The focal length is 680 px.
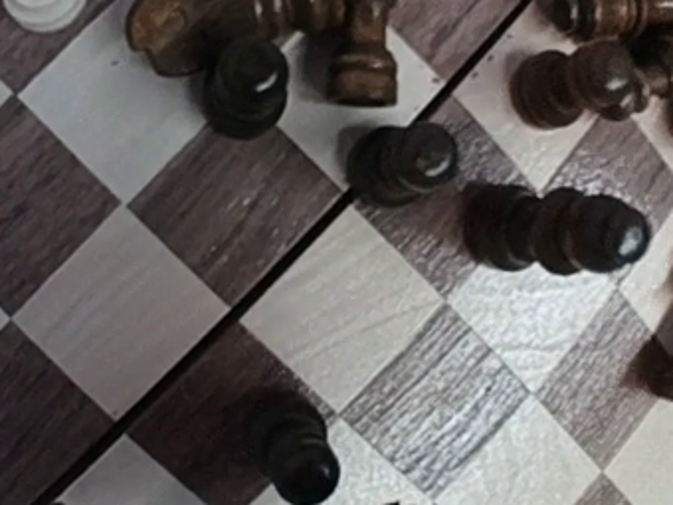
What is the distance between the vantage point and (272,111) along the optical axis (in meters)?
0.112

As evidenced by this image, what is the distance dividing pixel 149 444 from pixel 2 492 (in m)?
0.031

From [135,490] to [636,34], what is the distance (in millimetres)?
140

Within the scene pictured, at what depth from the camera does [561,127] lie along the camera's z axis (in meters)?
0.139

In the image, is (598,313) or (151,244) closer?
(151,244)

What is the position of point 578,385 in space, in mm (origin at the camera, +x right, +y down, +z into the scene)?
(54, 30, 143)

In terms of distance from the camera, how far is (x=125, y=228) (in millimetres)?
119

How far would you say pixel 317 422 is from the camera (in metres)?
0.121

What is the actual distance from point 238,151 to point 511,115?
5.7cm

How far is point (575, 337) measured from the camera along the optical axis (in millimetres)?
142

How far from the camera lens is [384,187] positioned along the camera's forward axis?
0.116 meters

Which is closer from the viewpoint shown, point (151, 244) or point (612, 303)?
point (151, 244)

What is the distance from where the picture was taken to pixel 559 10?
0.431 feet

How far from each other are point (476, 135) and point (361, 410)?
0.059 meters

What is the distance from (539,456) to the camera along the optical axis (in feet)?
0.464

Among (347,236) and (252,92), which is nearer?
(252,92)

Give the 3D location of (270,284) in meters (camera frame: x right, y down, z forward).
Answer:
(-0.012, 0.006, 0.126)

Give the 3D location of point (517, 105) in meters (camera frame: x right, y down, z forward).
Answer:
(0.038, -0.029, 0.135)

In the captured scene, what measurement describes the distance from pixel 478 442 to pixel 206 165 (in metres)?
0.079

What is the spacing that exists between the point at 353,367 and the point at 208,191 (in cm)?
4.4

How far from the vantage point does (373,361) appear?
0.429ft
